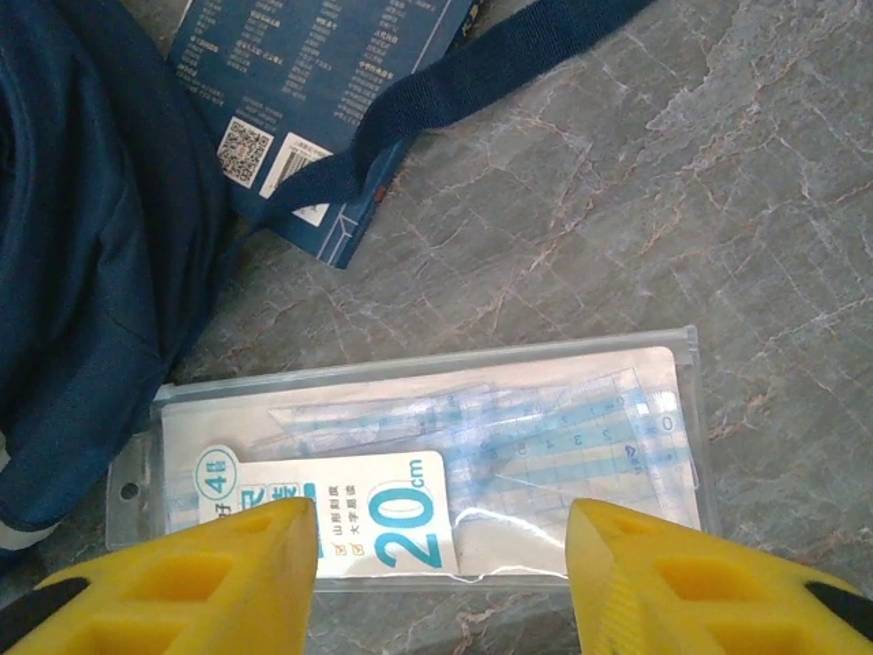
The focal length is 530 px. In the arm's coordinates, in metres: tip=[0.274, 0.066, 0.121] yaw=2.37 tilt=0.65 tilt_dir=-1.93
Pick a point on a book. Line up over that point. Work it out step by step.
Book: at (283, 75)
Going straight down, the gripper lands at: (528, 457)
Error right in the image ≈ -0.099 m
Error up in the image ≈ 0.158 m
Image right, in the arm's axes = (cos(yaw), sin(yaw)) = (cos(2.37), sin(2.37)) = (-0.717, 0.697)
Image up, in the arm's axes = (-sin(yaw), cos(yaw)) = (-0.697, -0.717)
Move = error right * image right + error up * image up = -0.099 * (-0.717, 0.697) + 0.158 * (-0.697, -0.717) = (-0.039, -0.182) m
New position = tip + move = (0.274, 0.066) + (-0.039, -0.182) = (0.235, -0.116) m
Length of the move = sqrt((-0.039)^2 + (-0.182)^2) = 0.186 m
Lined up before moving (within 0.02 m)? 0.186 >= 0.02, so no
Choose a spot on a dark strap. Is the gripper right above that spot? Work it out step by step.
Dark strap: at (553, 30)
Going straight down, the gripper lands at: (528, 457)
Error right in the image ≈ 0.014 m
Error up in the image ≈ 0.164 m
Image right, in the arm's axes = (cos(yaw), sin(yaw)) = (cos(2.37), sin(2.37)) = (-0.717, 0.697)
Image up, in the arm's axes = (-sin(yaw), cos(yaw)) = (-0.697, -0.717)
Move = error right * image right + error up * image up = 0.014 * (-0.717, 0.697) + 0.164 * (-0.697, -0.717) = (-0.124, -0.108) m
New position = tip + move = (0.274, 0.066) + (-0.124, -0.108) = (0.150, -0.042) m
Length of the move = sqrt((-0.124)^2 + (-0.108)^2) = 0.164 m
Lined up (within 0.02 m)? 0.164 >= 0.02, so no
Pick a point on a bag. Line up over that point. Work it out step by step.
Bag: at (116, 262)
Going straight down, the gripper lands at: (528, 457)
Error right in the image ≈ -0.126 m
Error up in the image ≈ 0.067 m
Image right, in the arm's axes = (cos(yaw), sin(yaw)) = (cos(2.37), sin(2.37)) = (-0.717, 0.697)
Image up, in the arm's axes = (-sin(yaw), cos(yaw)) = (-0.697, -0.717)
Move = error right * image right + error up * image up = -0.126 * (-0.717, 0.697) + 0.067 * (-0.697, -0.717) = (0.044, -0.136) m
New position = tip + move = (0.274, 0.066) + (0.044, -0.136) = (0.318, -0.070) m
Length of the move = sqrt(0.044^2 + (-0.136)^2) = 0.143 m
Lined up before moving (within 0.02 m)? 0.143 >= 0.02, so no
